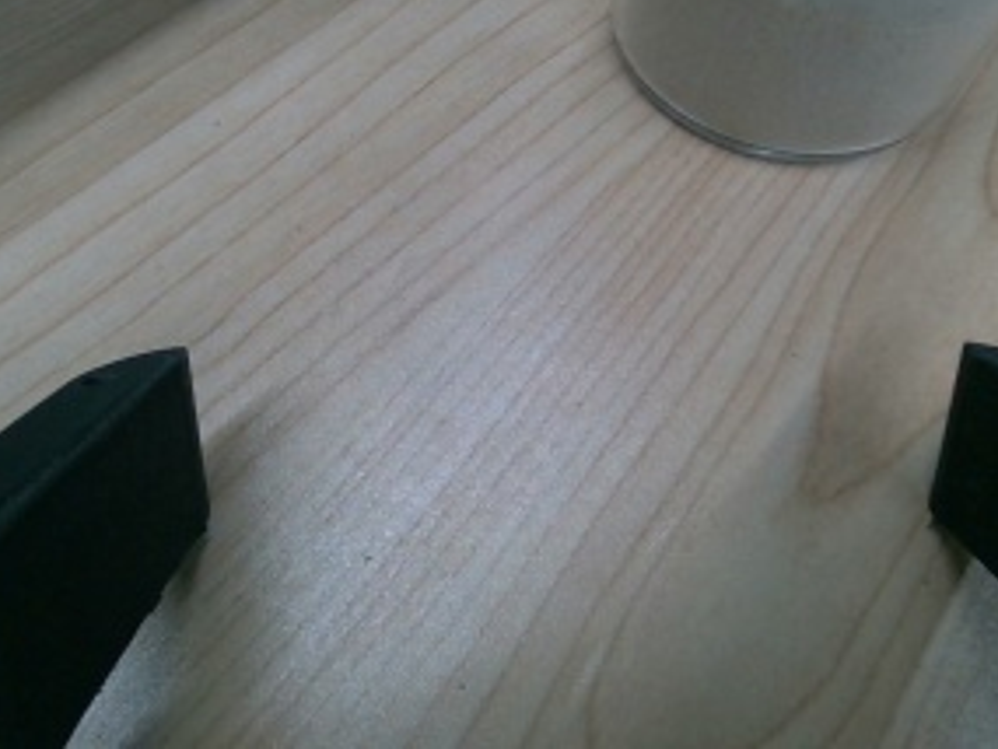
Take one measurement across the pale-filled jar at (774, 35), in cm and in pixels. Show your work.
True size ≈ 4.9 cm
Edges: (618, 35), (985, 35)
Size in the image = 985 − 618 = 367 px
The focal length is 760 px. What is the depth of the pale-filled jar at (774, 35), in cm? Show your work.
Depth = focal length × true size ÷ size in the image = 760 × 4.9 ÷ 367 = 10.1 cm
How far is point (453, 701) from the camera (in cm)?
8.3
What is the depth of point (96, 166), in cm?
11.3
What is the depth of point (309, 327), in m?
0.10
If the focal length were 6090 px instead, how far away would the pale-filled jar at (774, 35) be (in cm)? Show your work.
Depth = focal length × true size ÷ size in the image = 6090 × 4.9 ÷ 367 = 81.3 cm
